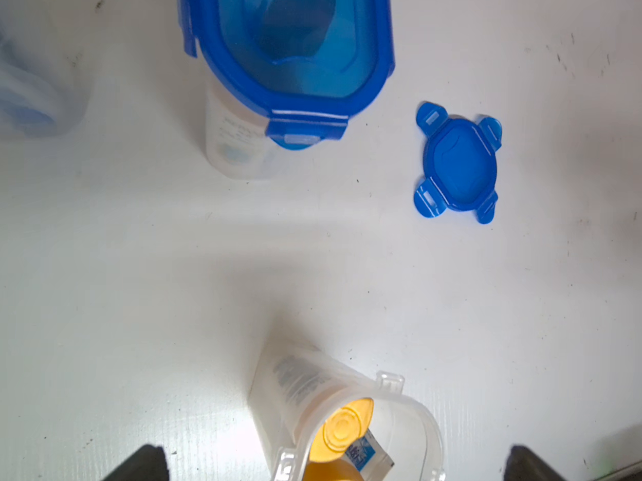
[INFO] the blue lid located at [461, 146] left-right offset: Right 0.125 m
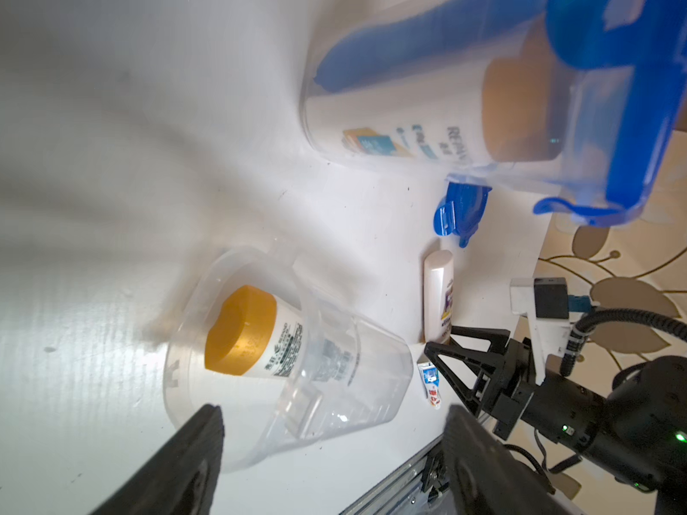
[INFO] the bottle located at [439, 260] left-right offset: Right 0.112 m
